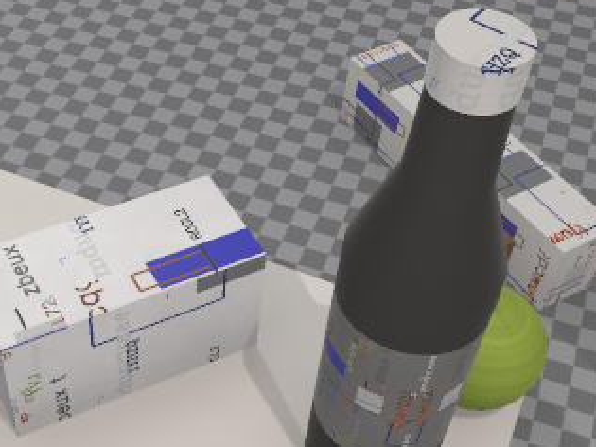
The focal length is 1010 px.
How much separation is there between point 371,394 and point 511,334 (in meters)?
0.097

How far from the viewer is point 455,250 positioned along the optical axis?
1.139 ft

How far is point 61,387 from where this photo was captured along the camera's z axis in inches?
17.78

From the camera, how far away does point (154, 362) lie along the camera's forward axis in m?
0.477

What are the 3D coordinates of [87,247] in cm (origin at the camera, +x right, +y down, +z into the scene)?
(-9.6, 1.1, 45.7)

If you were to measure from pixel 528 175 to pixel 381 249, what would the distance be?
222mm

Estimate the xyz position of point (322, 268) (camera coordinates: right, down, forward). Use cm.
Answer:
(1.3, 2.4, 55.7)

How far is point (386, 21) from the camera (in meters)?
0.726

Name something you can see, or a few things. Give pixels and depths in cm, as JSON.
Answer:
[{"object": "bottle", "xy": [420, 271], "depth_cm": 35.1}, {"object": "box", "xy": [114, 302], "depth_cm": 43.6}]

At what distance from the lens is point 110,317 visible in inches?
17.18

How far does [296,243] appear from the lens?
1.866 feet

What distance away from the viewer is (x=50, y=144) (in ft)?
1.994

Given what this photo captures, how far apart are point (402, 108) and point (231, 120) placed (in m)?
0.111

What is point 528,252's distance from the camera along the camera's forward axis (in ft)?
1.772
